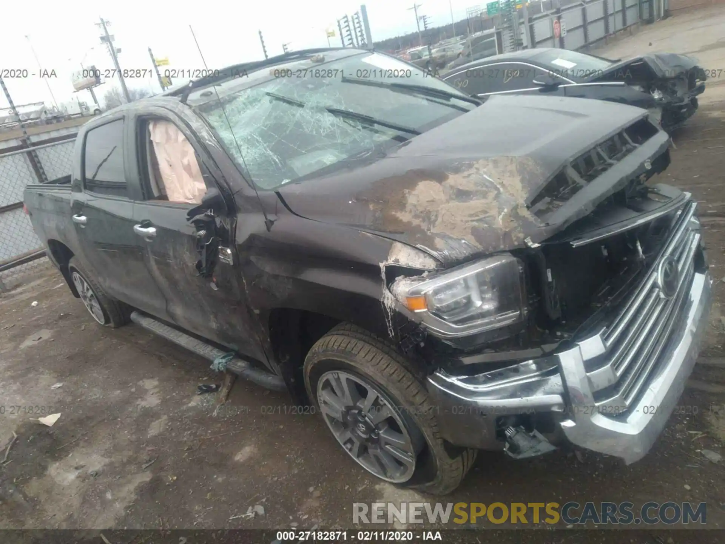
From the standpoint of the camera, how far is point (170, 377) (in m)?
3.99

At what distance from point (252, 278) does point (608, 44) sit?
65.9 ft

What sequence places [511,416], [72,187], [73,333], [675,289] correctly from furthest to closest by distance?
[73,333] > [72,187] > [675,289] > [511,416]

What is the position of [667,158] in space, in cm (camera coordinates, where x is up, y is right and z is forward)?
(62, 166, 279)

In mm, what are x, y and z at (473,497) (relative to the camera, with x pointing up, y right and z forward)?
(-1044, 513, 2363)

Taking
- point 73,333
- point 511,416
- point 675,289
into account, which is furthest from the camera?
point 73,333

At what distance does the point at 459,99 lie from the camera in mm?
3336

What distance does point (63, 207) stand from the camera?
162 inches

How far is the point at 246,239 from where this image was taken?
2.36 metres

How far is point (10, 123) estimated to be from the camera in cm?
826

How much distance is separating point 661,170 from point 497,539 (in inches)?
82.5

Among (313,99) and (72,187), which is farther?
(72,187)

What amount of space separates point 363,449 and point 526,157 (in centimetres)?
155

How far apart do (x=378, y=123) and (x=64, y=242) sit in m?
3.09

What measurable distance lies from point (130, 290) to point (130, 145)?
1.12 m

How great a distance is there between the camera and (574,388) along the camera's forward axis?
1727 mm

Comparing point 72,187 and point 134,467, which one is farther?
point 72,187

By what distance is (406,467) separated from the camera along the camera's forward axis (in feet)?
7.63

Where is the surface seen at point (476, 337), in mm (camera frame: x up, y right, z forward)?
(-231, 404, 1810)

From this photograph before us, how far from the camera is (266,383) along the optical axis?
2.81m

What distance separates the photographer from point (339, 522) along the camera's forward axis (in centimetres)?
241

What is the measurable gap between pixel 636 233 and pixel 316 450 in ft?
6.48

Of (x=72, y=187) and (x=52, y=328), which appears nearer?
(x=72, y=187)
